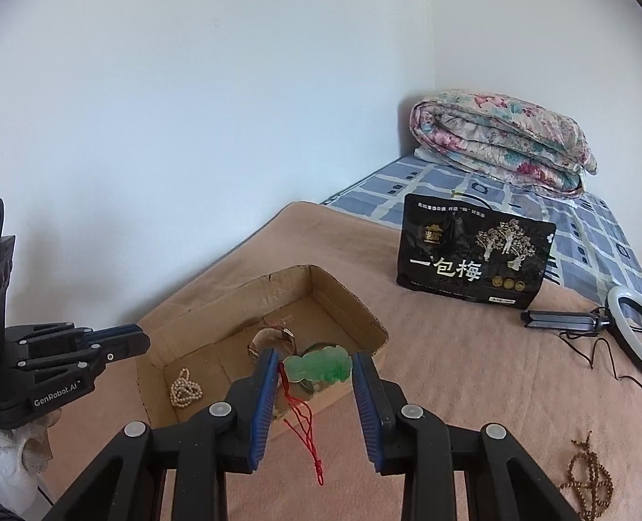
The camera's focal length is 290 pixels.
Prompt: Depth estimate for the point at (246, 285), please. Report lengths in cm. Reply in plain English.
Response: Estimated at 36.0 cm.

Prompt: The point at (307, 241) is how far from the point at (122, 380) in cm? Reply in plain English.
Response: They're about 40.9 cm apart.

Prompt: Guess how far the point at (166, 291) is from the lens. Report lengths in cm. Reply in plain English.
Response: That's 45.1 cm.

